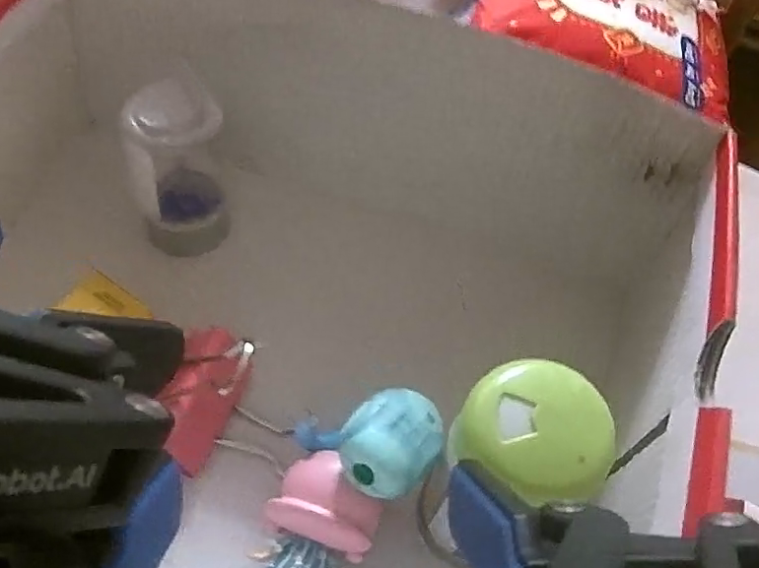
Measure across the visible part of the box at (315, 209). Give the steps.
Real span ≈ 15.8 cm
Edges: (256, 412), (376, 3)
Span in pixels = √((376 − 256)² + (412 − 3)²) = 426 px
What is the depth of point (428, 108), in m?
0.274
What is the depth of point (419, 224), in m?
0.323
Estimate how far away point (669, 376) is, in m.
0.207
